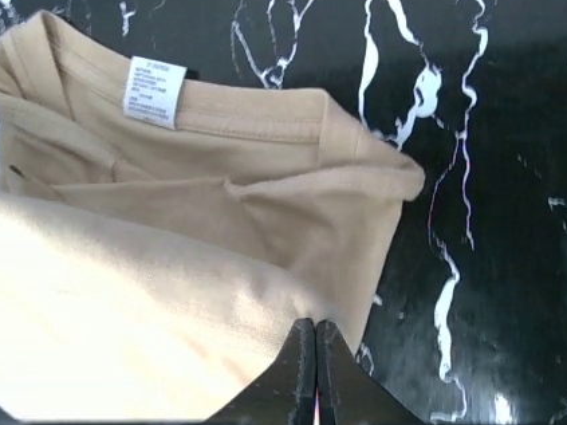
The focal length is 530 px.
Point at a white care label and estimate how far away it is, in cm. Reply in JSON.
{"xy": [153, 85], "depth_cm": 25.7}
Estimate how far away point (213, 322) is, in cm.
16.2
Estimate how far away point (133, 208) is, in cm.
25.9
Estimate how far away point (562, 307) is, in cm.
22.2
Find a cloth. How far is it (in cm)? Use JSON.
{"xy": [138, 262], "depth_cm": 16.5}
